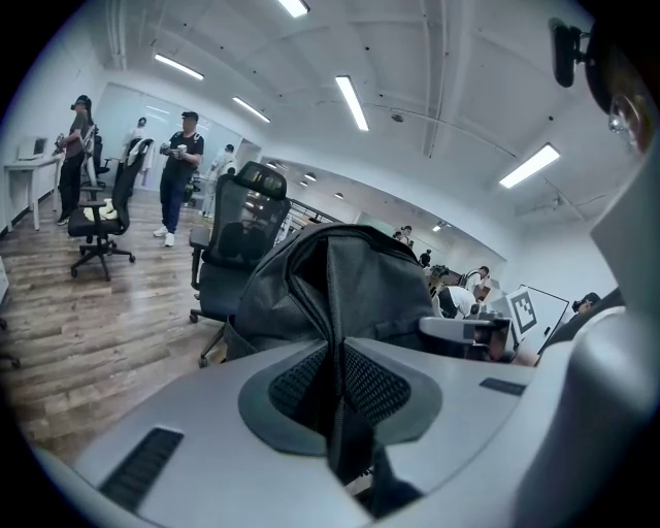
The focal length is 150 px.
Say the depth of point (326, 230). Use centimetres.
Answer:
Somewhere near 12.8 cm.
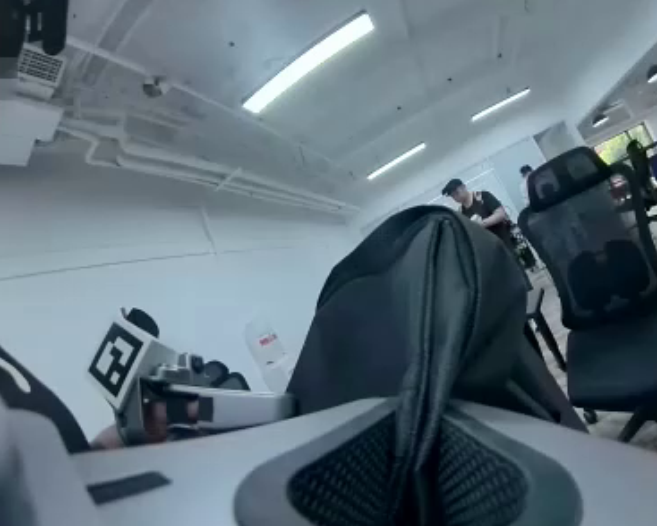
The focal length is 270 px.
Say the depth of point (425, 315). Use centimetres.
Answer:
Somewhere near 9.7 cm.
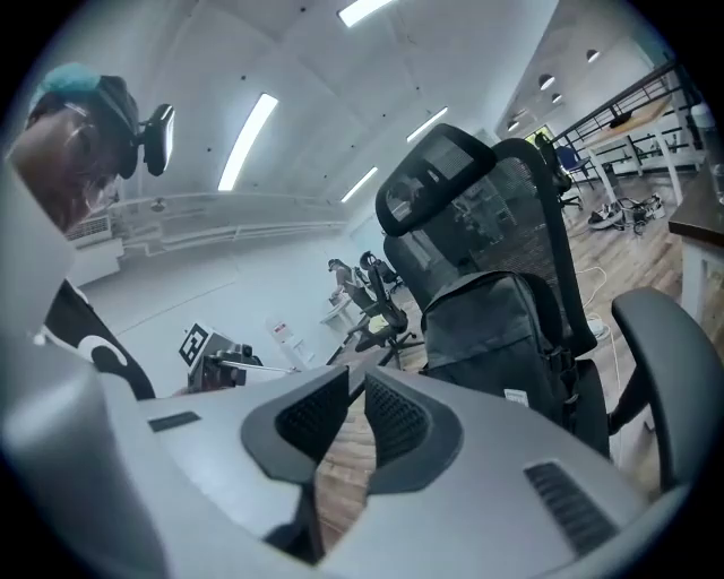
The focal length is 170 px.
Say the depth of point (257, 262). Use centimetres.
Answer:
Somewhere near 290.7 cm.
